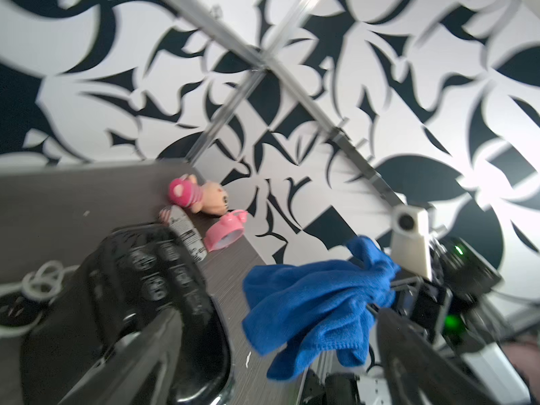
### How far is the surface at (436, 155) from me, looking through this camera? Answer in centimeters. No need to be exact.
About 63 centimeters.

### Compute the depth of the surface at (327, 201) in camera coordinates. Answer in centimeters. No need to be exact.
Looks like 76 centimeters.

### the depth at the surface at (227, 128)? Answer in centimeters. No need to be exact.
Its depth is about 85 centimeters.

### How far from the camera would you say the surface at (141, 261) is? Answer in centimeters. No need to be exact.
I'd estimate 24 centimeters.

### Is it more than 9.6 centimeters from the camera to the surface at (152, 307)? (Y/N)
Y

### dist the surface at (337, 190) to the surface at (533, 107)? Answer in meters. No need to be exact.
Around 0.51 meters, point to point.

